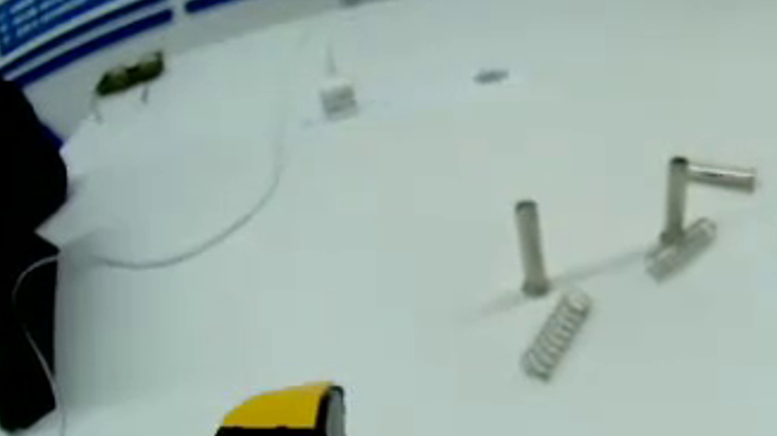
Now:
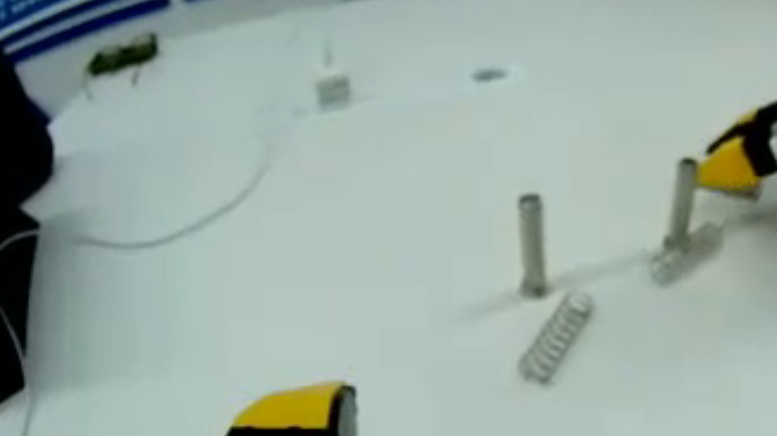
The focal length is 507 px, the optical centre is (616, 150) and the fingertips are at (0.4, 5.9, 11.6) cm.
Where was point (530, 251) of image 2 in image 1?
[528, 253]
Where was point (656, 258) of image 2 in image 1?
[652, 254]
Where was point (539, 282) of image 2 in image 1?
[540, 282]
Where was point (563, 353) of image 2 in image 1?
[563, 350]
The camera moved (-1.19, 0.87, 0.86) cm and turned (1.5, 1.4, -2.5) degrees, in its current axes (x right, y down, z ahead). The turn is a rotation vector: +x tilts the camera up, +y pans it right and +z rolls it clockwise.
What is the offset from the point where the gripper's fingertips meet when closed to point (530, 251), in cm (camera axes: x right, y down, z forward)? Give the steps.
Match in image 1: (528, 253)
Lens distortion: small
Corrected for the turn = (528, 253) rotated by (-1.5, -1.4, 2.5) degrees = (510, 263)
Shift in x = 510 - 530 = -20 px
Pixels from centre = 510 - 616 = -106 px
Depth = (focal length * move right - pixels from centre * move ahead) / shift = (507 * (-1.19) - (-106) * 0.86) / (-20) = (-603.33 - (-91.16)) / (-20) = -512.17 / (-20) = 25.6 cm
Right of the camera = (x - centre x) * depth / focal length = (530 - 616) * 25.6 / 507 = -4.3 cm
Down from the camera = (y - centre y) * depth / focal length = (251 - 150) * 25.6 / 507 = 5.1 cm
Offset = (right, down, depth) - fingertips = (-4.3, 5.1, 25.6) - (0.4, 5.9, 11.6) = (-4.7, -0.8, 14.0) cm
Is that point where the fingertips would close? no
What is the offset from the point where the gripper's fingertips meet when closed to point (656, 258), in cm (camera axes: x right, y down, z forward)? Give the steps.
Match in image 1: (652, 254)
Lens distortion: small
Corrected for the turn = (652, 254) rotated by (-1.5, -1.4, 2.5) degrees = (635, 269)
Shift in x = 635 - 656 = -21 px
Pixels from centre = 635 - 616 = 19 px
Depth = (focal length * move right - pixels from centre * move ahead) / shift = (507 * (-1.19) - 19 * 0.86) / (-21) = (-603.33 - 16.34) / (-21) = -619.67 / (-21) = 29.5 cm
Right of the camera = (x - centre x) * depth / focal length = (656 - 616) * 29.5 / 507 = 2.3 cm
Down from the camera = (y - centre y) * depth / focal length = (258 - 150) * 29.5 / 507 = 6.3 cm
Offset = (right, down, depth) - fingertips = (2.3, 6.3, 29.5) - (0.4, 5.9, 11.6) = (1.9, 0.4, 17.9) cm
Is that point where the fingertips would close? no
